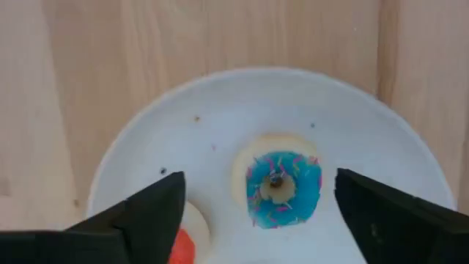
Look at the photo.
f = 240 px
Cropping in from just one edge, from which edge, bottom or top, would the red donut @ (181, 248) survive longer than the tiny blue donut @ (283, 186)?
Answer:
top
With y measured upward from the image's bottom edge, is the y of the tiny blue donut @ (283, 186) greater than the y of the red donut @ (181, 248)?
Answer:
yes
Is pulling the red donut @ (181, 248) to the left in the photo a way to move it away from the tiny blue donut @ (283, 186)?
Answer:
yes
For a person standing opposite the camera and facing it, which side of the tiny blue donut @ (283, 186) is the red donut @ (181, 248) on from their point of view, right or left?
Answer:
right
